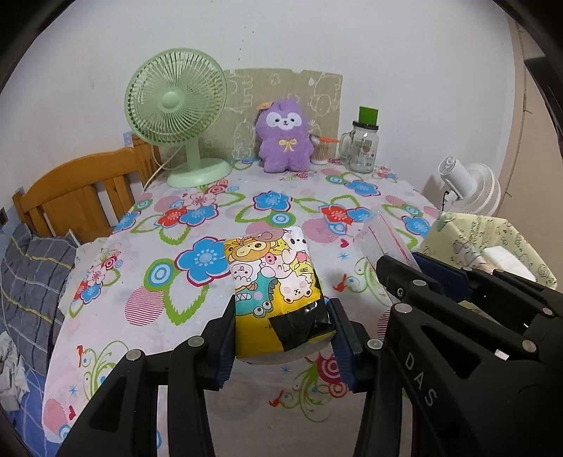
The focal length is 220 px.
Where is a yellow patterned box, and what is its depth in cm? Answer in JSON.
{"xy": [282, 313], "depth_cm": 10.1}
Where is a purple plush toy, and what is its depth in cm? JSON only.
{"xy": [286, 148], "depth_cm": 49.1}
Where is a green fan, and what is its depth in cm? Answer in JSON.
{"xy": [176, 94], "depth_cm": 29.2}
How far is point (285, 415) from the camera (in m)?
0.137
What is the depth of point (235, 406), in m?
0.141
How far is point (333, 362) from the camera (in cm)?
17.6
